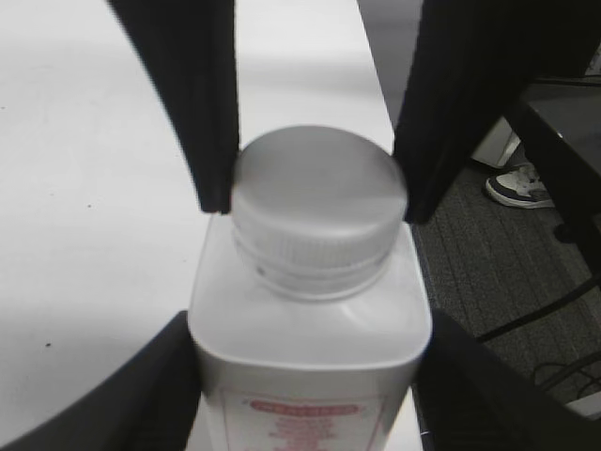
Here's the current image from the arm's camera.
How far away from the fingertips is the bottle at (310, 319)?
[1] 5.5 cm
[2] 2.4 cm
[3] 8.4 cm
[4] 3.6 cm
2
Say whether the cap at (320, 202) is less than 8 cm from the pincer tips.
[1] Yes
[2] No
1
